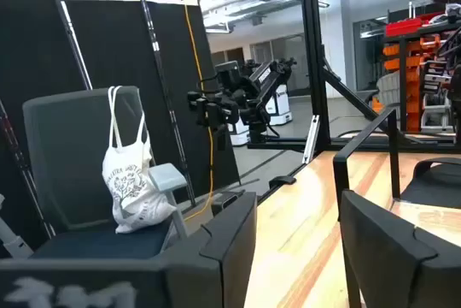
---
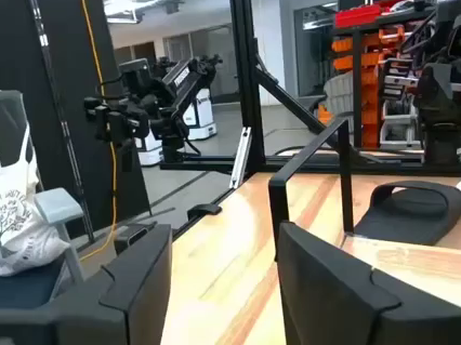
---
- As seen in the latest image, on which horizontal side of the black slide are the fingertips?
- Left.
